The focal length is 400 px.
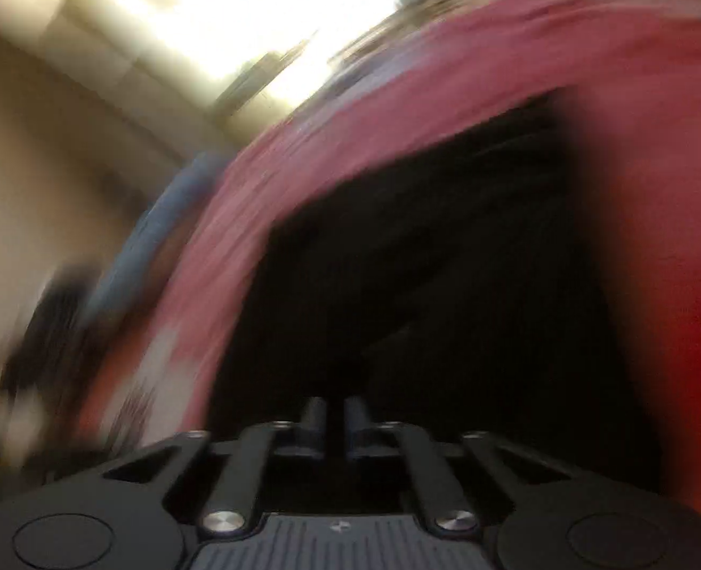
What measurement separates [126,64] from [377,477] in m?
2.210

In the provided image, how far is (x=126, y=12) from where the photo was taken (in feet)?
4.871

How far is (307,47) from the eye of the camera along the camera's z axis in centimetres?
218.4

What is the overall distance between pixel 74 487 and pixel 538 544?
0.082m

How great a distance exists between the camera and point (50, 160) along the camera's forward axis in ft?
4.270

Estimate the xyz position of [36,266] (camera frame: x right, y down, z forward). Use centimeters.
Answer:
(-126.0, -10.3, 122.8)

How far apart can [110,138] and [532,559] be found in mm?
2017

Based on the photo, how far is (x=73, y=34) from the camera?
1307mm

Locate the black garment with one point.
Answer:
(451, 292)

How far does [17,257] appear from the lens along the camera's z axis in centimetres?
116.8

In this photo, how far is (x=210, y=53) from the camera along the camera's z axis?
6.122 ft

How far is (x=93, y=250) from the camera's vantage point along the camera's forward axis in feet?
4.701

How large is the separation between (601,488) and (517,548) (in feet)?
0.073

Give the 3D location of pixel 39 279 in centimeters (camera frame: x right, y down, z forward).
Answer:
(-124.4, -5.0, 122.9)

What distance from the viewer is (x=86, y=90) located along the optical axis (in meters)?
1.409
